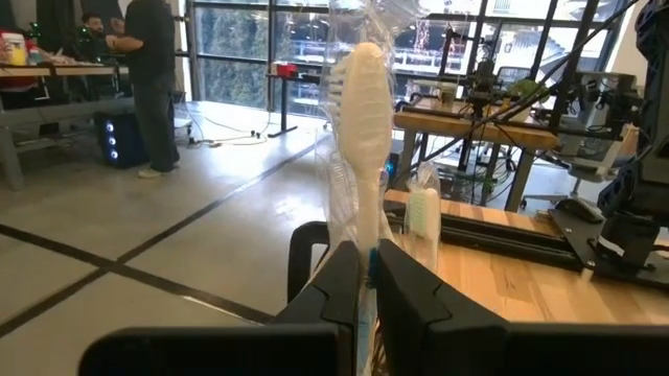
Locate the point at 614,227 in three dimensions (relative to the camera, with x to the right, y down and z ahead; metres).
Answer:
(0.390, 0.051, 0.471)

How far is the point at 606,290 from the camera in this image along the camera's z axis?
1.472 feet

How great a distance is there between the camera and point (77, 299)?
1.539 meters

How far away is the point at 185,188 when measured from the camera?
9.125ft

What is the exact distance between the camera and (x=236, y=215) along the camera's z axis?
2407 mm

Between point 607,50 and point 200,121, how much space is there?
5.027 m

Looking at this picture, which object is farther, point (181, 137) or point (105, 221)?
point (181, 137)

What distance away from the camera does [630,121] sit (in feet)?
4.689

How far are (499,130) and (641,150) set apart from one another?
123.7 cm

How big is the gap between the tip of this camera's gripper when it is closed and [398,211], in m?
0.494

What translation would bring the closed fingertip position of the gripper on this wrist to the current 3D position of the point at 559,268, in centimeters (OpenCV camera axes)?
(31.8, 9.5, 38.3)

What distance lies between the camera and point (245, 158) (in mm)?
3615

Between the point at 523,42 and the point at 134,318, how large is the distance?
416.7cm

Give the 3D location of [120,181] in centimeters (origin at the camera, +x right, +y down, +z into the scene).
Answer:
(-180.4, -8.4, 280.6)

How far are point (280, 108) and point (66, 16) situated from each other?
250.5cm

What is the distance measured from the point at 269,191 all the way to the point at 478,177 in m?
1.758

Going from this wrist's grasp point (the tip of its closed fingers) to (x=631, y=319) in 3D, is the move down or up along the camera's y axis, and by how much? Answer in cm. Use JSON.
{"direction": "down", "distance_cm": 13.4}

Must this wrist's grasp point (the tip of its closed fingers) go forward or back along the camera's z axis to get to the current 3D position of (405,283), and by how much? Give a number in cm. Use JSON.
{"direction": "back", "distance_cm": 3.5}

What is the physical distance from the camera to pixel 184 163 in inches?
129.89

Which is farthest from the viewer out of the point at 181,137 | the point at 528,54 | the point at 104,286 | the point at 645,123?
the point at 181,137

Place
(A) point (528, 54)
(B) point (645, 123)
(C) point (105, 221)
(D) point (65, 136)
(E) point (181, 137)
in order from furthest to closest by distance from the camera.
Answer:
(E) point (181, 137), (A) point (528, 54), (D) point (65, 136), (C) point (105, 221), (B) point (645, 123)

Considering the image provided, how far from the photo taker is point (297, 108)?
15.743ft

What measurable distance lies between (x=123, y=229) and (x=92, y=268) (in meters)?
0.418

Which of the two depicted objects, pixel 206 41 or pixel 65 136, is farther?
pixel 206 41

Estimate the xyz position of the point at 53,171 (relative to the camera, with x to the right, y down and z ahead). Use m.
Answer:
(-2.431, -0.167, 2.876)

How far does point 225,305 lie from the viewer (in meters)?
1.576

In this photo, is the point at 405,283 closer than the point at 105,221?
Yes
